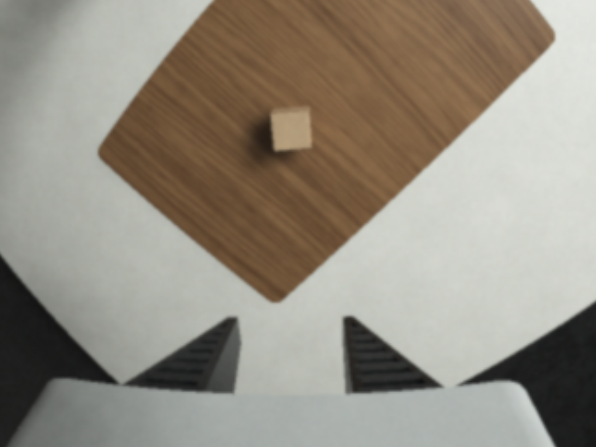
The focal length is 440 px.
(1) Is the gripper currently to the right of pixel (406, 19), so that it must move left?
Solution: no
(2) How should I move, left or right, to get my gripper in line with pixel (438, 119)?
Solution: right
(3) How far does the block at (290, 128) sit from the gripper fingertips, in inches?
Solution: roughly 11.5 in
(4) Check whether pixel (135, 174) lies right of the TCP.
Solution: no
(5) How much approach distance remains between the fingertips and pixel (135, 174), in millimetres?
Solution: roughly 329 mm
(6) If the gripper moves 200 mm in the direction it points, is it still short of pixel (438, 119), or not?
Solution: yes
